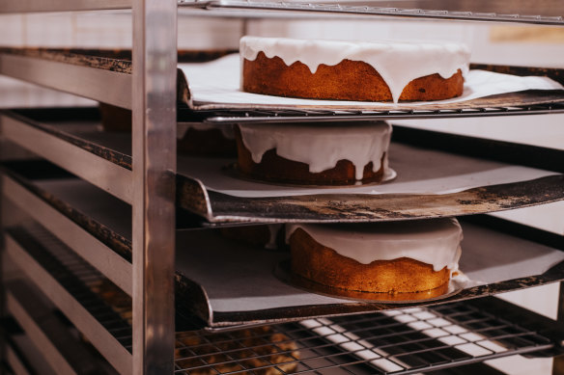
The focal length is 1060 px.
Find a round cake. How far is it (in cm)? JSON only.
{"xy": [352, 69], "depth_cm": 119.6}
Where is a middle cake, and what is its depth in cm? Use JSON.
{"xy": [315, 152], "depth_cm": 123.9}
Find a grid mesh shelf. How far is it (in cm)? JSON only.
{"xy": [360, 343], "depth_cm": 144.1}
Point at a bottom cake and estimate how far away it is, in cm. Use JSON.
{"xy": [377, 254], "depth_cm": 119.5}
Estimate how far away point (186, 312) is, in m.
1.091
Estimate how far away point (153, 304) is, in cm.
105.2
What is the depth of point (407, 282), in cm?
120.9
